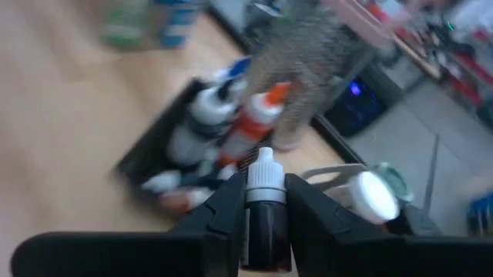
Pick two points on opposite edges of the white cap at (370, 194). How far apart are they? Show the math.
True span ≈ 4.4 cm
Endpoints: (359, 174), (385, 222)
Span in pixels = √((385 − 359)² + (222 − 174)²) = 55 px
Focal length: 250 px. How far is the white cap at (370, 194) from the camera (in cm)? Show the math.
Distance from the camera = focal length × true span / span in pixels = 250 × 4.4 / 55 = 20.0 cm
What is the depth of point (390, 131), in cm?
309.3
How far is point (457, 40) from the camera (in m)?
2.632
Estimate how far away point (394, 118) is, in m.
3.429
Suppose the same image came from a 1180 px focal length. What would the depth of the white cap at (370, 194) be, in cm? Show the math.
Distance from the camera = focal length × true span / span in pixels = 1180 × 4.4 / 55 = 94.4 cm
